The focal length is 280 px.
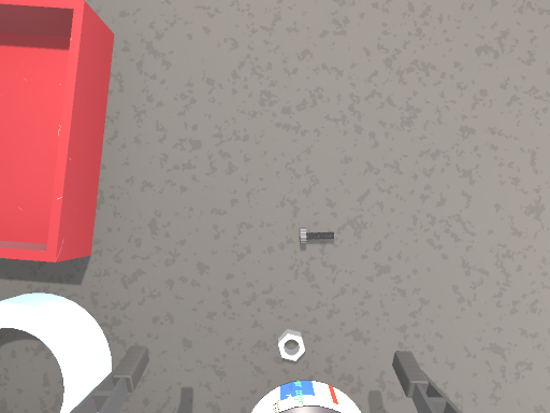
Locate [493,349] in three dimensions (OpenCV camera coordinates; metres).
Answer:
(0.150, 0.097, 0.195)

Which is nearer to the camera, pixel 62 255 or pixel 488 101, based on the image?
pixel 62 255

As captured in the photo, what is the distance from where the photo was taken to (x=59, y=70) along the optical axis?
0.667ft

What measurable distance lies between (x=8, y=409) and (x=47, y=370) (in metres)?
0.037

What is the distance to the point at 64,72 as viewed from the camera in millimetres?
203

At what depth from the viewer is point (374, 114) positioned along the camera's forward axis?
203mm

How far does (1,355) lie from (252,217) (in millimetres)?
198

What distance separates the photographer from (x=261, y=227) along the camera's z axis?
0.656 ft

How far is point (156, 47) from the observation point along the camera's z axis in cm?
20.7

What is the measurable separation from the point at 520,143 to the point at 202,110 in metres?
0.227

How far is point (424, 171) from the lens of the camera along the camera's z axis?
0.201 metres

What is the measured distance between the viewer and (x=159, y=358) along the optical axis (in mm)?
196

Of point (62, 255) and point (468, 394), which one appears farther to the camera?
point (468, 394)

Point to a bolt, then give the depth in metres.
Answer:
(313, 236), 0.192 metres

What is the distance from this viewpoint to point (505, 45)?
20.5 centimetres

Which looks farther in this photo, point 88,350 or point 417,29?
point 417,29

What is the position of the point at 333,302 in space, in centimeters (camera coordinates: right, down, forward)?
(4.1, 6.7, 19.7)

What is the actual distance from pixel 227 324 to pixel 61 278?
0.120 metres

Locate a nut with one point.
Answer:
(294, 352)
